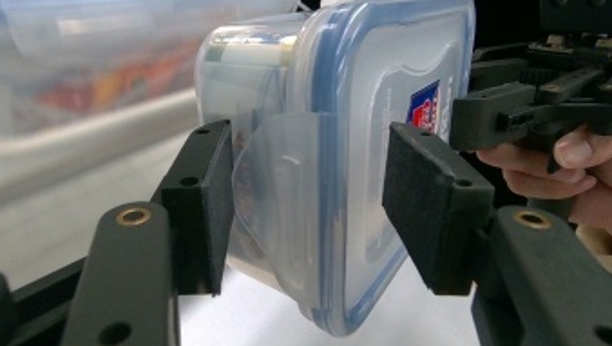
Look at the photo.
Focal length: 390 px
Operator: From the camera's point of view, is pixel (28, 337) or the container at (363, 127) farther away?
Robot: It's the container at (363, 127).
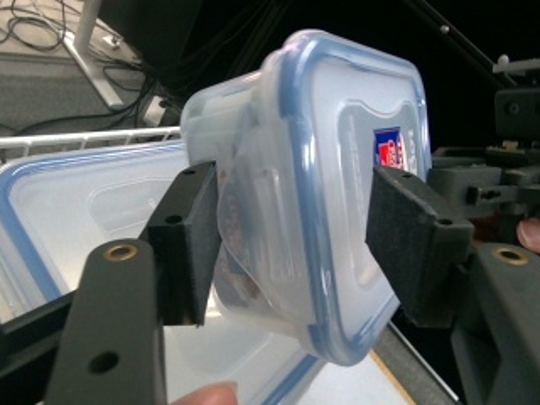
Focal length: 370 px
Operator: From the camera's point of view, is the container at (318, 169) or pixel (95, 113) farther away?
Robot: It's pixel (95, 113).
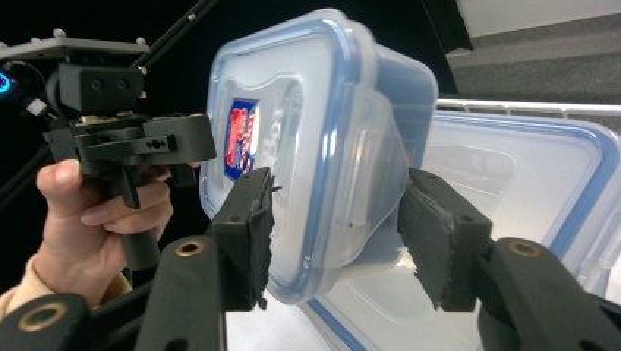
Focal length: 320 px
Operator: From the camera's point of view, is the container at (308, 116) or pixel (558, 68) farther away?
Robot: It's pixel (558, 68).
